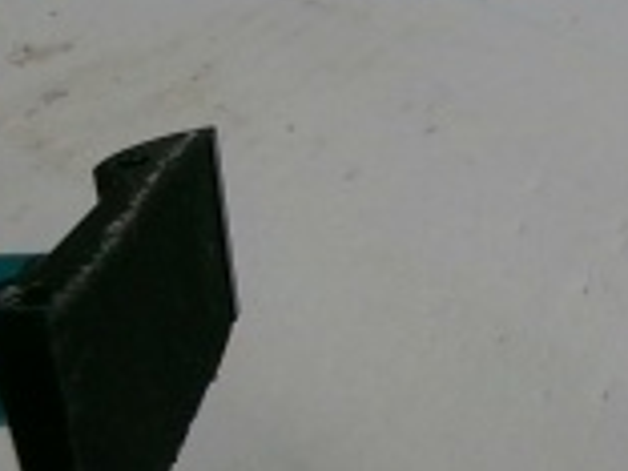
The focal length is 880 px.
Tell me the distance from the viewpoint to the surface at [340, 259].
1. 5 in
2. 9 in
2. 9 in
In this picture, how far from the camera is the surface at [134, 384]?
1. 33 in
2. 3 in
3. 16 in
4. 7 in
2. 3 in
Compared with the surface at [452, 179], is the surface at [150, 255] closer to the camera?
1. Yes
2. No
1. Yes
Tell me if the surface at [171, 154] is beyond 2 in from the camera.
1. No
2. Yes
2. Yes
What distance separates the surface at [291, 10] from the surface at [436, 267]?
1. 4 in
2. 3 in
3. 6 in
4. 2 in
3. 6 in
